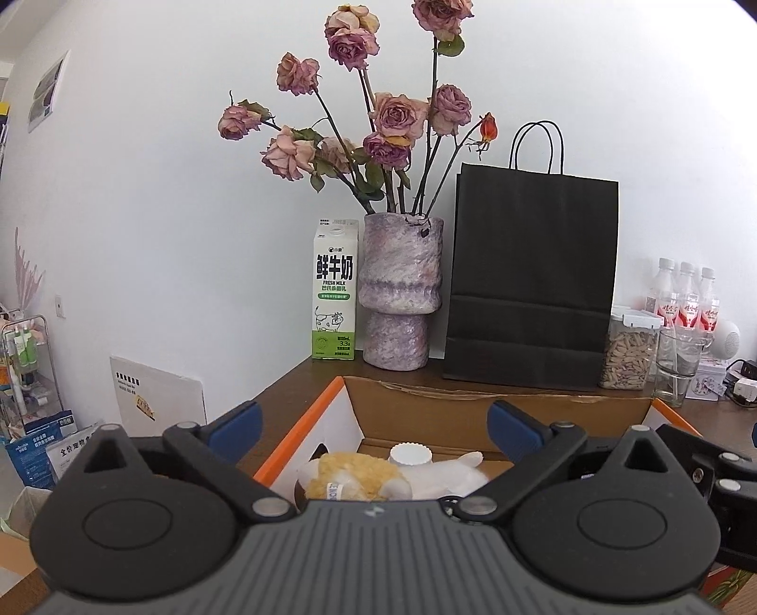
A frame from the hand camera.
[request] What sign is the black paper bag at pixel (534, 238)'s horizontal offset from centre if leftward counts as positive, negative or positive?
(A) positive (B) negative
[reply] (B) negative
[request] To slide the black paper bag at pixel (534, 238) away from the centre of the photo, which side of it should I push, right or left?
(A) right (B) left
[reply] (B) left
